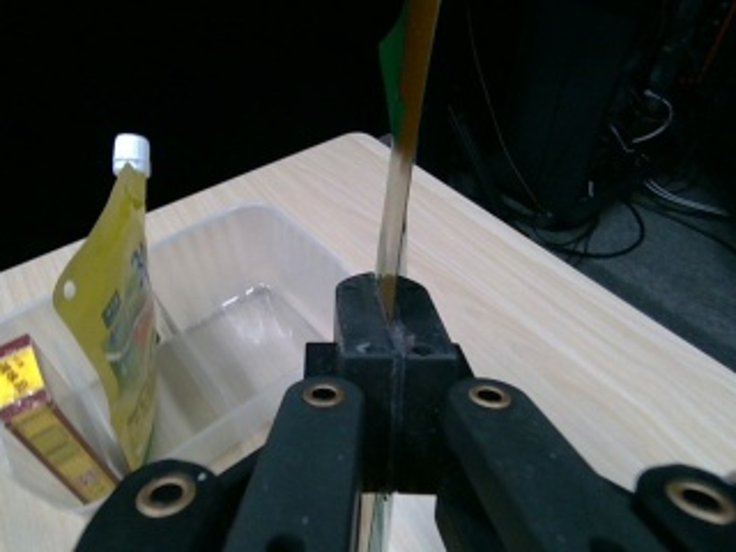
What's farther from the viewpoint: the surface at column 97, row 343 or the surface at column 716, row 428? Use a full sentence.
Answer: When the surface at column 97, row 343 and the surface at column 716, row 428 are compared by camera distance, the farther is the surface at column 716, row 428.
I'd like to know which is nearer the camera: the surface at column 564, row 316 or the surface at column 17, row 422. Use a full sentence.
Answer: Looking at the surface at column 564, row 316 and the surface at column 17, row 422, what sits nearer the lens is the surface at column 17, row 422.
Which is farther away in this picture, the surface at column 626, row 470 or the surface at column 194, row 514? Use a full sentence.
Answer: Comparing how far the surface at column 626, row 470 and the surface at column 194, row 514 are from the camera, the farther is the surface at column 626, row 470.
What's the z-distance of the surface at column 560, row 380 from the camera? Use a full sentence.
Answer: In camera coordinates, the surface at column 560, row 380 has a depth of 399 millimeters.
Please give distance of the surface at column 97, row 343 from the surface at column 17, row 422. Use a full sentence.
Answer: distance from the surface at column 97, row 343 to the surface at column 17, row 422 is roughly 68 millimeters
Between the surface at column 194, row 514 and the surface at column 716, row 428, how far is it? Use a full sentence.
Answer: From the surface at column 716, row 428 to the surface at column 194, row 514 it is 421 millimeters.
